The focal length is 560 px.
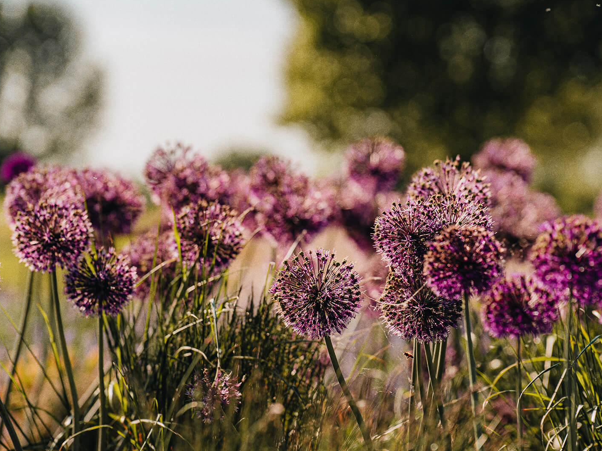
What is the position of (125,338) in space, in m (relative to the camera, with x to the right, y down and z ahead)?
(-0.63, 0.41, 1.99)

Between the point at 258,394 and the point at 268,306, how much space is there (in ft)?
1.34

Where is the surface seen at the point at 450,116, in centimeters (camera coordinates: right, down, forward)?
(491, -357, 1828)

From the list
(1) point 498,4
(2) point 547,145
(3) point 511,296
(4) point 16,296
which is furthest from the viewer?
(2) point 547,145

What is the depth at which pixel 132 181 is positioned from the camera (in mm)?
2781

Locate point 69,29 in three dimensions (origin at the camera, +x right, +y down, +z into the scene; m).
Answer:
(-16.02, -13.55, 38.88)

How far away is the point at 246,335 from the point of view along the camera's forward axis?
215 centimetres

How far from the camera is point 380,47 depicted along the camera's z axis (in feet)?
59.6

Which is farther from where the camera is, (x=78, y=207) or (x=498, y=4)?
(x=498, y=4)

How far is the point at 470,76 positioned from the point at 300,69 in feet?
20.8

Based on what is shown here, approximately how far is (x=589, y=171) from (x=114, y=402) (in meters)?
33.2

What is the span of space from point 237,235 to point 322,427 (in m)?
0.93

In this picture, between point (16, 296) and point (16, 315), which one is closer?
point (16, 315)

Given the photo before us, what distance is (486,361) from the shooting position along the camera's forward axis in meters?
3.09

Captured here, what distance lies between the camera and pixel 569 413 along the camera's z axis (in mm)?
1454

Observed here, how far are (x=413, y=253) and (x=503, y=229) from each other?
5.04 feet

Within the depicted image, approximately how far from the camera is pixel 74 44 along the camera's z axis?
3898 centimetres

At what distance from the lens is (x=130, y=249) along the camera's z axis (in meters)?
2.49

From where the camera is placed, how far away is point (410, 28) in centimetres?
1749

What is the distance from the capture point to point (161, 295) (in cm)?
239

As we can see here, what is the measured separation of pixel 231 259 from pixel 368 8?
57.6 ft

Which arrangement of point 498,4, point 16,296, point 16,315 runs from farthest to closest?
1. point 498,4
2. point 16,296
3. point 16,315
